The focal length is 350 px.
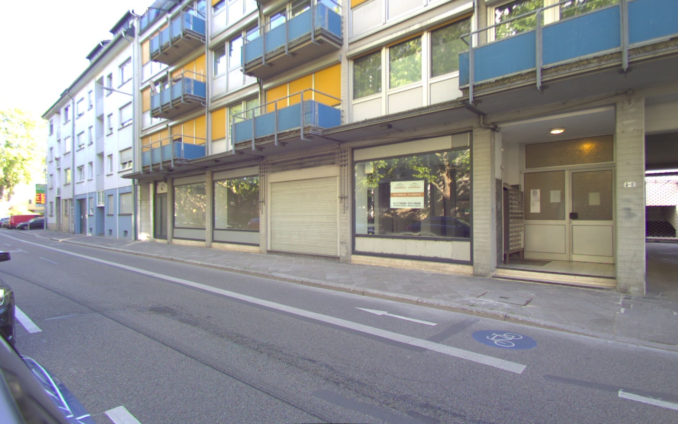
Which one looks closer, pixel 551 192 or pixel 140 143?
pixel 551 192

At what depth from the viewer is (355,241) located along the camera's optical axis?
34.2ft

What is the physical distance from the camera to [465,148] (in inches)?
326

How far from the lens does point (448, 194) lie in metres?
16.4

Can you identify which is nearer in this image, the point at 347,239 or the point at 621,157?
the point at 621,157

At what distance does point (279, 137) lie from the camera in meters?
10.5

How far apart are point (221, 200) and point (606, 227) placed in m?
14.0

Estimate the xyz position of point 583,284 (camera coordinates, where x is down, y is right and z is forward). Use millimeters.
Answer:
(1387, 4859, 6856)

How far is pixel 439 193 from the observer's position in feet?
48.8

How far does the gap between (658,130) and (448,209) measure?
13.2m

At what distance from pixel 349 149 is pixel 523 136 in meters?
4.65

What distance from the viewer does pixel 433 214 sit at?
14513mm

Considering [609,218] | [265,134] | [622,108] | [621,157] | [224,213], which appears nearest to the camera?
[622,108]

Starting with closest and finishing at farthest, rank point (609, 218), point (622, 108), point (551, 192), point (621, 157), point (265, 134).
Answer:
point (622, 108), point (621, 157), point (609, 218), point (551, 192), point (265, 134)

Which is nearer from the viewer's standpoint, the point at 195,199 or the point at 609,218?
the point at 609,218

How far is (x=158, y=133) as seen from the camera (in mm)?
19514

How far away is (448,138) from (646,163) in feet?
12.1

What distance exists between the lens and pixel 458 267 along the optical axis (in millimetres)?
8296

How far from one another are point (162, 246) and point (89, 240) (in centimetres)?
1028

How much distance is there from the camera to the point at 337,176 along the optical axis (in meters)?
10.8

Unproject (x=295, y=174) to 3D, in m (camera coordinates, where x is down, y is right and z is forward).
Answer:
(-1.22, -1.32, 12.11)

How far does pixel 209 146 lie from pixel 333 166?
751cm

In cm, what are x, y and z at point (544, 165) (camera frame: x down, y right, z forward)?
(-117, 554, 926)
